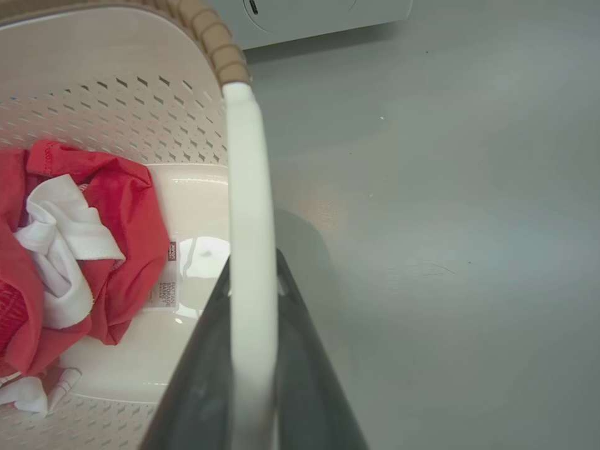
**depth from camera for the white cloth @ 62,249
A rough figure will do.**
It's about 17 cm away.

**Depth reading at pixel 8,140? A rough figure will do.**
It's roughly 19 cm from the lens.

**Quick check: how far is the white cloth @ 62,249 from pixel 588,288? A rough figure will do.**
They're about 31 cm apart.

